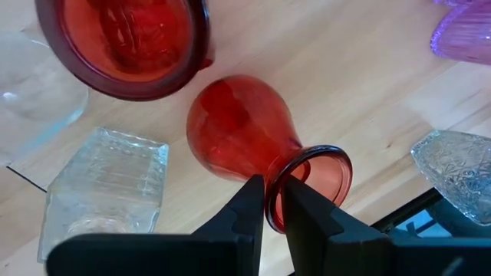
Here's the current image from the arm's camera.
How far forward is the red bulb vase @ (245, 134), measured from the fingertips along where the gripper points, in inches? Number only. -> 1.0
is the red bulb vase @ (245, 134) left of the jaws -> Yes.
